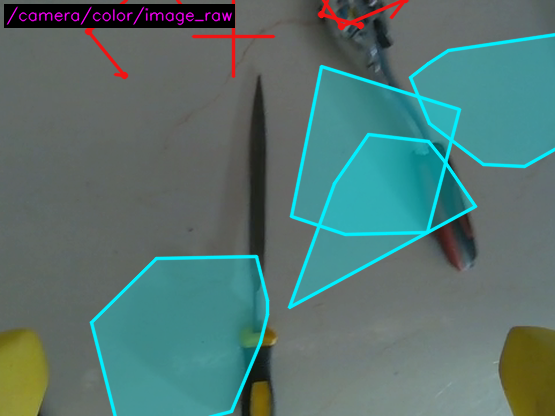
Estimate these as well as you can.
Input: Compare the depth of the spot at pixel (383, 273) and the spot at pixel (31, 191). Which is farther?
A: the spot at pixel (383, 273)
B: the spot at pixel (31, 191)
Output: A
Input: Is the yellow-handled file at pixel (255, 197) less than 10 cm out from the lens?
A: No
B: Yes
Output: A
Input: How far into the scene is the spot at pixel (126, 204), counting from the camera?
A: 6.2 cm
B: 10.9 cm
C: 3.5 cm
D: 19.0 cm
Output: D
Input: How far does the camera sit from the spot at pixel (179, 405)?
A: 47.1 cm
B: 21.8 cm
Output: B
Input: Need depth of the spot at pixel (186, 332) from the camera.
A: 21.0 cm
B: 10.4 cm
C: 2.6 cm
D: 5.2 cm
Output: A
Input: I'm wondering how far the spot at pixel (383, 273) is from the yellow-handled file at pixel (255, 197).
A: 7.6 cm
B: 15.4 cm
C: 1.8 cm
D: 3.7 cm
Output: A
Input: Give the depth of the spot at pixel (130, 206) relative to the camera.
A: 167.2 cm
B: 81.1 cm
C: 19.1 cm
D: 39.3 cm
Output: C
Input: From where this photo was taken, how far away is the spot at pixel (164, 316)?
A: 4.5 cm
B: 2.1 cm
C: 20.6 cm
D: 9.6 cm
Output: C
